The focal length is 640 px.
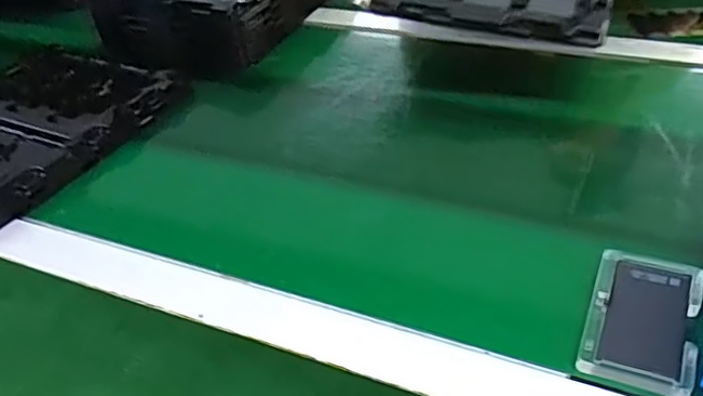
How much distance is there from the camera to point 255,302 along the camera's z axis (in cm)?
43.1

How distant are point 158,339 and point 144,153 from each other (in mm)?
283

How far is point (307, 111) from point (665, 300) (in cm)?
50.9

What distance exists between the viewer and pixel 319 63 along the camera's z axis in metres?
0.823

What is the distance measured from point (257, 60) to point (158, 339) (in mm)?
418

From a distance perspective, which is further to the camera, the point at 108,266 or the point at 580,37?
the point at 580,37

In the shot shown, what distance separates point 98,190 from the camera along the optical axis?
0.593 meters

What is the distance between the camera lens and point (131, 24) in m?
0.742

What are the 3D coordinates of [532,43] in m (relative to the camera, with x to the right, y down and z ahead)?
(0.166, -0.140, 0.609)

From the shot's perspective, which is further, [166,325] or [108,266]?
[108,266]

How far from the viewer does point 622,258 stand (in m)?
0.429

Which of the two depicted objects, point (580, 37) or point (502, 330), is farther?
point (502, 330)

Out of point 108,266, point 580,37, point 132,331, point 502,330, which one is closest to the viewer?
point 132,331

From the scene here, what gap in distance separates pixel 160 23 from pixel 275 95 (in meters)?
0.150

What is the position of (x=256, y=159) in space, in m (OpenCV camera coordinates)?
(-0.111, -0.043, 0.750)

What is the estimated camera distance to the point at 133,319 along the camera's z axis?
0.417 m

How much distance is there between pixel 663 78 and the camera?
0.807 metres

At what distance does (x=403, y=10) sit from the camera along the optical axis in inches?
25.07

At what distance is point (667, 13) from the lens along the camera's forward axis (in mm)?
730

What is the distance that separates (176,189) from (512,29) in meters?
0.366

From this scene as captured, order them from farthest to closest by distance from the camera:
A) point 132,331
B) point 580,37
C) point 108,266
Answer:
point 580,37 > point 108,266 > point 132,331

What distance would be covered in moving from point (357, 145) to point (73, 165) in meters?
0.368

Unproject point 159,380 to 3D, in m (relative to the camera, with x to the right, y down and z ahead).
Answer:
(-0.116, 0.110, 0.377)
